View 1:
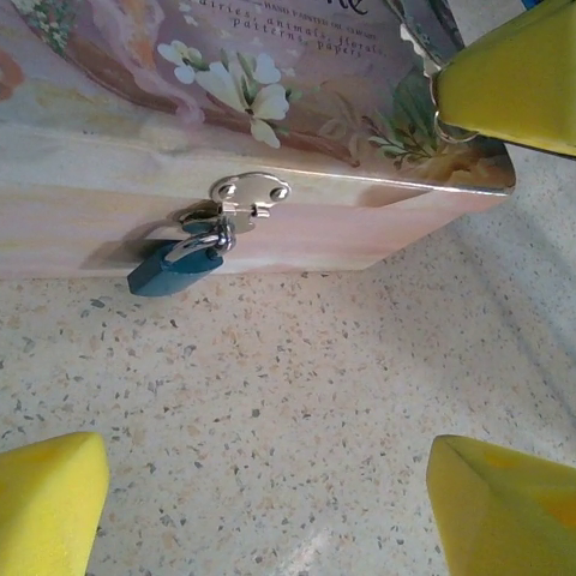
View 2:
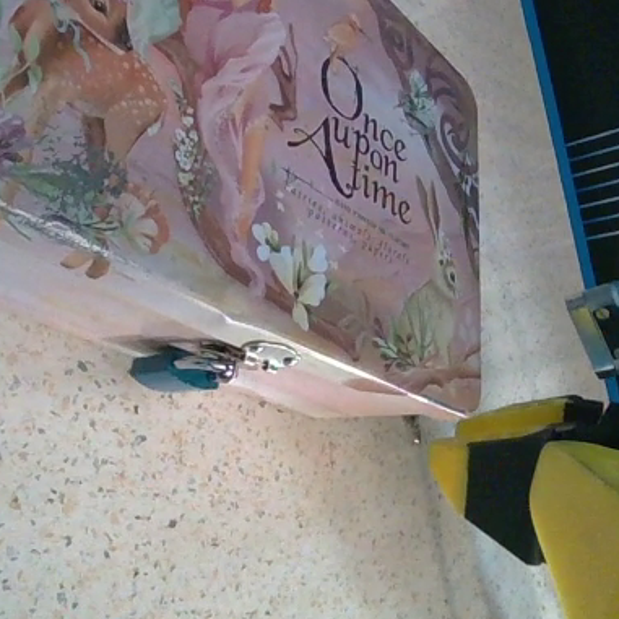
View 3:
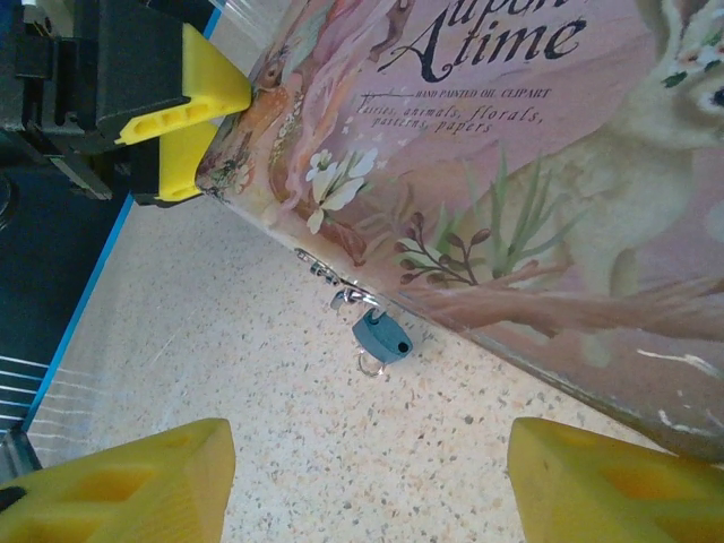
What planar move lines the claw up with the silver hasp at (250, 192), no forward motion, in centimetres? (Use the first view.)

The offset is 0.5cm left and 3.9cm up.

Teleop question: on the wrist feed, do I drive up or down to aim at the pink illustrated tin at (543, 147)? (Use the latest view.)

Up, as the camera sees it.

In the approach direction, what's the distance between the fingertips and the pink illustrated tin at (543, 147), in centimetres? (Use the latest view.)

3.2cm forward.

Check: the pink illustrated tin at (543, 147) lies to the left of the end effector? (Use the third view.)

no

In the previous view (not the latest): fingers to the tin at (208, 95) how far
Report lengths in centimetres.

13.1cm away.

